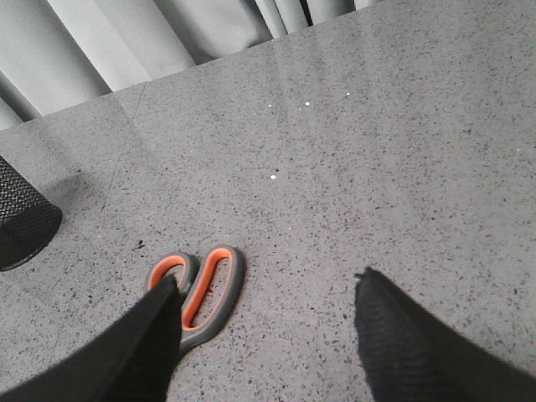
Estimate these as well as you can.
The bin at (21, 223) lies ahead of the gripper tips, along the gripper axis, by 26 centimeters.
